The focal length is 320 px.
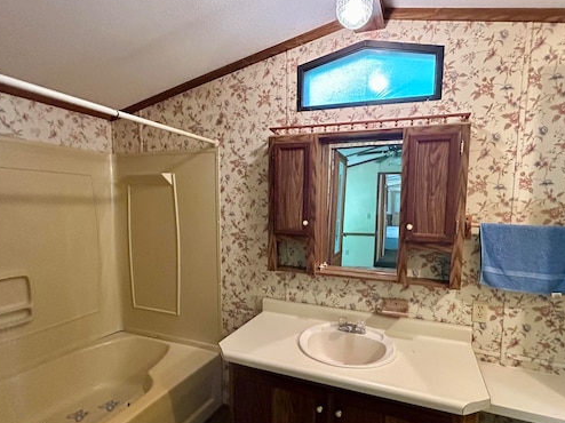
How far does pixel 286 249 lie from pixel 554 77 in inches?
61.6

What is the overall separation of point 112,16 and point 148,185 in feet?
3.63

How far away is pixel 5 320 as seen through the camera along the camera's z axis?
1882 mm

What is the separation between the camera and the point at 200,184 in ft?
7.10

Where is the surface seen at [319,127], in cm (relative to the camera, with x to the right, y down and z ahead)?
(22, -46, 179)

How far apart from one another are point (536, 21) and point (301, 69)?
3.73ft

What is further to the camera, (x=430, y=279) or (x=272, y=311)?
(x=272, y=311)

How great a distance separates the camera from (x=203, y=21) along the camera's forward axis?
1.60 metres

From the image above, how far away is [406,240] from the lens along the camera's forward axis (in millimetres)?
1494

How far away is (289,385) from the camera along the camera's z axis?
1.38 meters

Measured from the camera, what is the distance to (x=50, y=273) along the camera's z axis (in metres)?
2.09

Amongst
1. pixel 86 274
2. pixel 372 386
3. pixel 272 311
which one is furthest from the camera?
pixel 86 274

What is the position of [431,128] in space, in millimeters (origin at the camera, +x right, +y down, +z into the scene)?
(695, -381, 1430)

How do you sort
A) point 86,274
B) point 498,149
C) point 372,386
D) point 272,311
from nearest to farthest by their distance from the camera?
1. point 372,386
2. point 498,149
3. point 272,311
4. point 86,274

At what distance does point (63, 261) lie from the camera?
217 centimetres

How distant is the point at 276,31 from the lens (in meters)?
1.75

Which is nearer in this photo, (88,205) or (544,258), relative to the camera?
(544,258)

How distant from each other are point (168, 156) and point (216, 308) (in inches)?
42.7

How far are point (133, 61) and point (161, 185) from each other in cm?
79

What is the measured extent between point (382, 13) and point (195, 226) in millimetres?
1655

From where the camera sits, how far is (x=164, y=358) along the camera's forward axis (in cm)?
209

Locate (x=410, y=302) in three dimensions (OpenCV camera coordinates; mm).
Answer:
(685, 488, 1608)

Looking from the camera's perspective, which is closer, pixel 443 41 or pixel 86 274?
pixel 443 41
